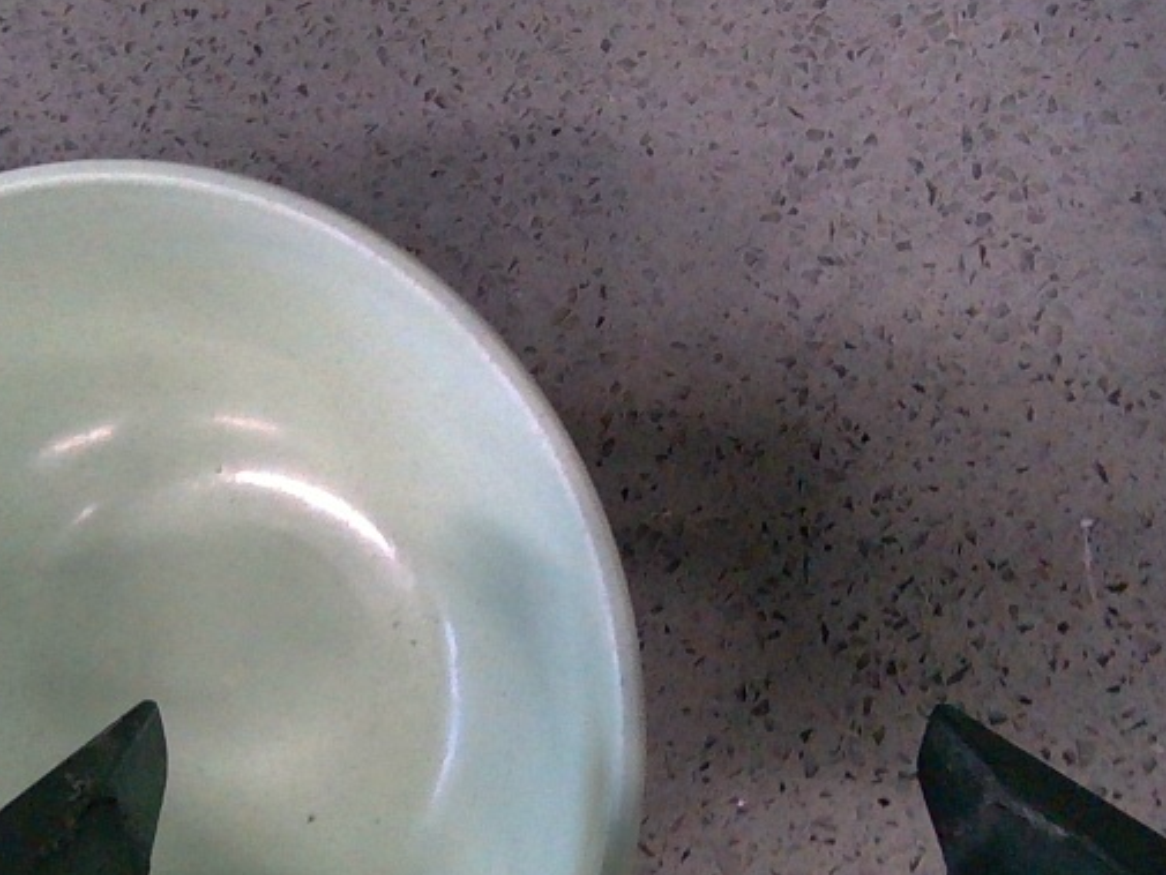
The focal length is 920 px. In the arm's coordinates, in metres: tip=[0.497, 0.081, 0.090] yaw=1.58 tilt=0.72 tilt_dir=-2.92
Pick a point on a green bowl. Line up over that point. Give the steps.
Green bowl: at (93, 439)
Going straight down, the gripper lands at: (549, 713)
Offset right in the picture ≈ -0.075 m
Offset up in the picture ≈ 0.044 m
Picture right, in the arm's axes = (cos(yaw), sin(yaw)) = (cos(1.58), sin(1.58)) = (-0.009, 1.000)
Picture up, in the arm's axes = (-sin(yaw), cos(yaw)) = (-1.000, -0.009)
Move = offset right * picture right + offset up * picture up = -0.075 * (-0.009, 1.000) + 0.044 * (-1.000, -0.009) = (-0.043, -0.075) m
Goal = tip + move = (0.497, 0.081) + (-0.043, -0.075) = (0.454, 0.006) m
Distance to move = sqrt((-0.043)^2 + (-0.075)^2) = 0.086 m
Lined up before the move (within 0.02 m)? 0.086 >= 0.02, so no
